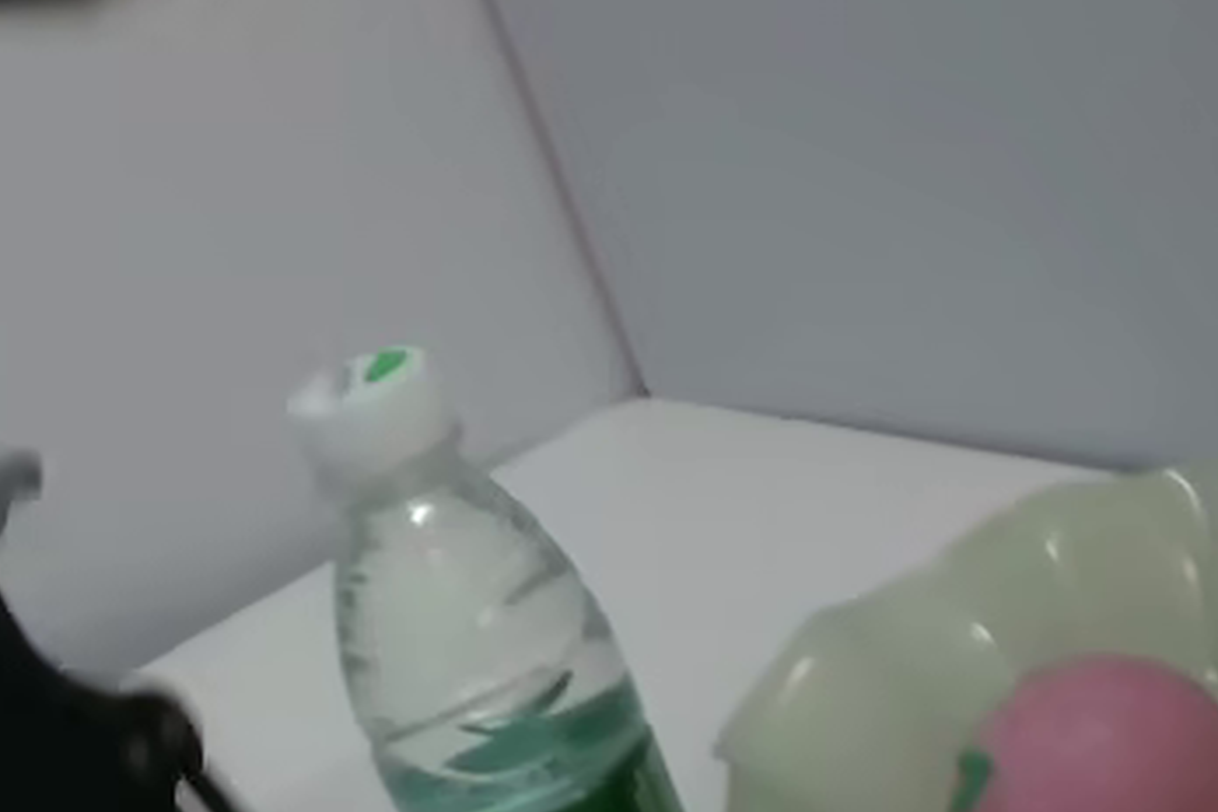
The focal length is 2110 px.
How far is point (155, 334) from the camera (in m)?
0.877
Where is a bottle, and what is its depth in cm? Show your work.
Position in the image: (495, 701)
Edge pixels: (387, 781), (633, 679)
Span in pixels = sqrt((633 - 387)**2 + (781 - 679)**2) = 266 px
True span ~ 5.8 cm
Depth = focal length * true span / span in pixels = 2110 * 5.8 / 266 = 46.0 cm
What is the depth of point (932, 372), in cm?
73.7
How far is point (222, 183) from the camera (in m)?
0.867
